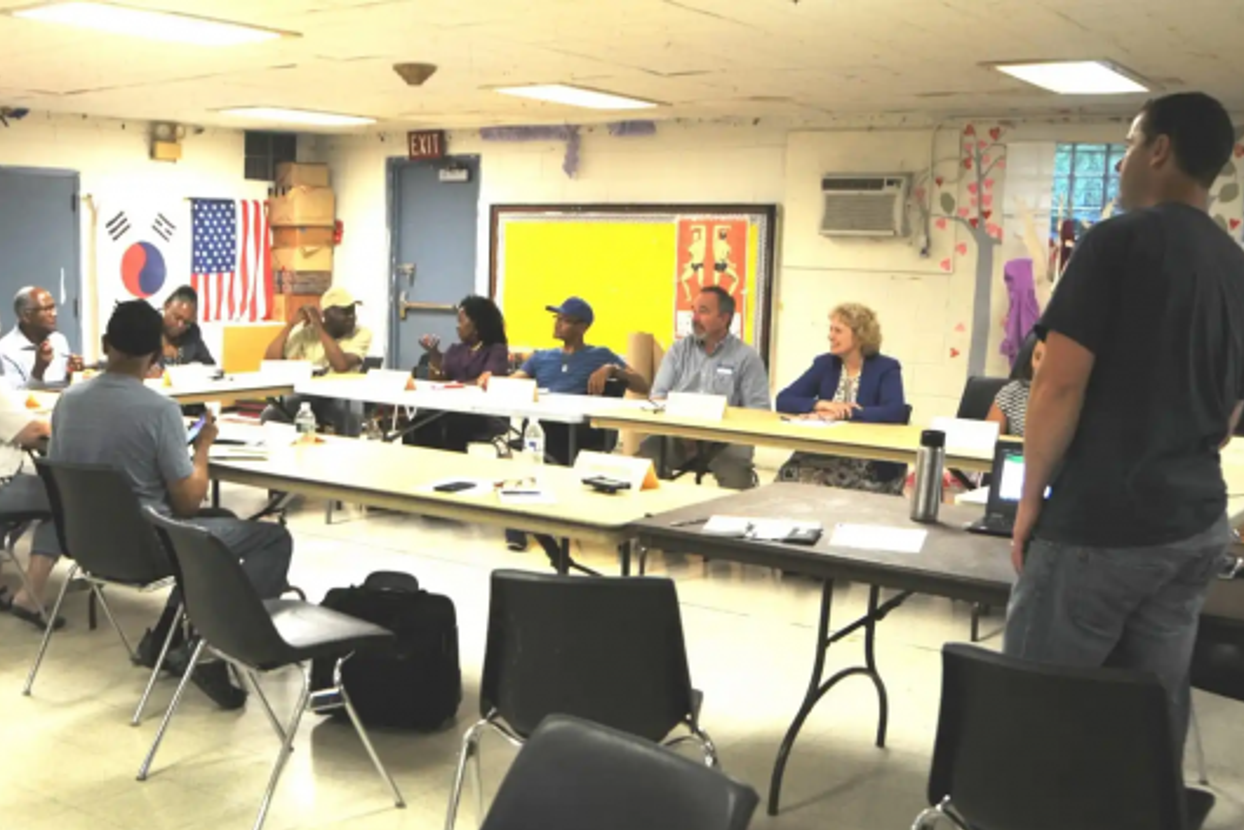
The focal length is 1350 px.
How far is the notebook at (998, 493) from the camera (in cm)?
356.1
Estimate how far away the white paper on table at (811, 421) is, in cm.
606.4
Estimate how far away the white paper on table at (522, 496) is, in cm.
403.9
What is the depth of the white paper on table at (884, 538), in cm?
341.0
